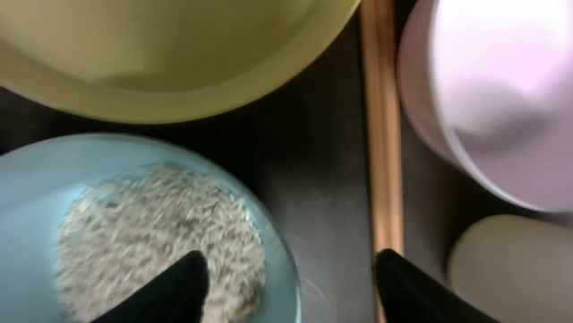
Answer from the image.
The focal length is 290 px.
Q1. L/R offset to the yellow plate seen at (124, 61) from the tips, in centimeters? Roughly is fine.
A1. 7 cm to the left

Q2. Is the light blue bowl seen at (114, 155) positioned less than 19 cm from the arm's fingertips?
A2. yes

Q3. Check the wrist cam and decide if the hand goes up or down to aim at the yellow plate.
A3. up

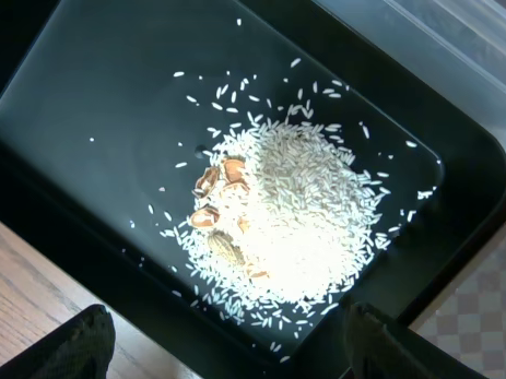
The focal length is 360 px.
Q4. L/R offset to the black tray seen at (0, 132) from the tips, in centimeters? Roughly is fine.
A4. 15 cm to the left

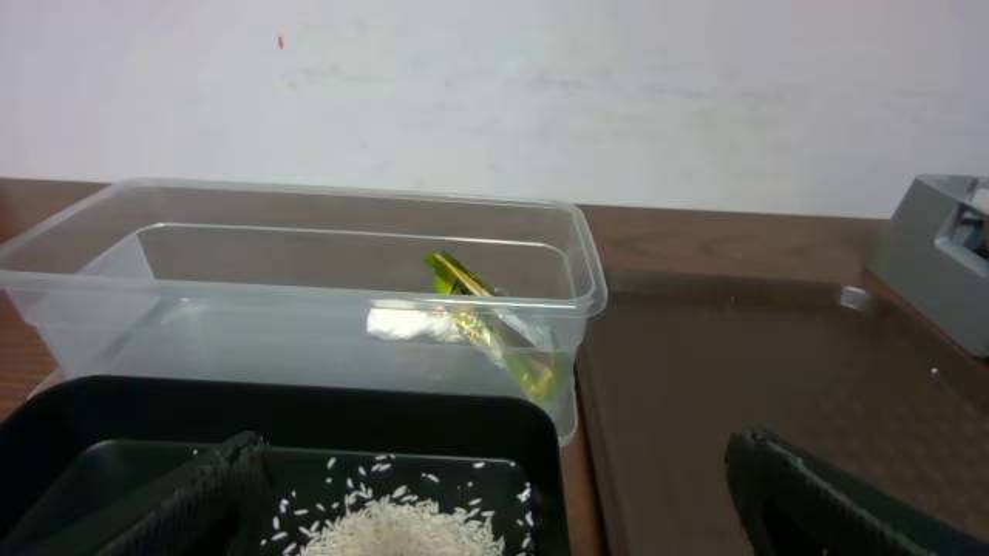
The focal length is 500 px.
Q5. L/R offset to the black tray seen at (108, 431) from the tips, in centimeters? Roughly is fine.
A5. 22 cm to the left

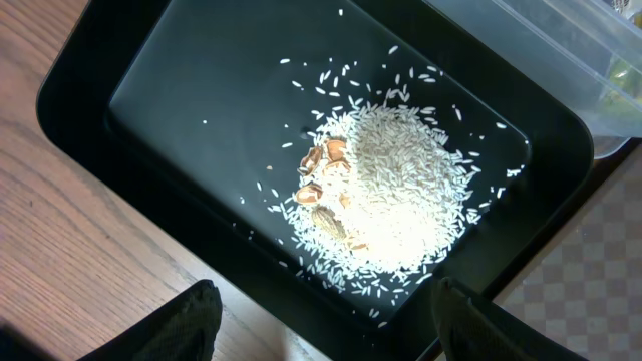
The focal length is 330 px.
Q6. L/R offset to the black tray seen at (125, 108) from the tips, in centimeters? Roughly is fine.
A6. 14 cm to the left

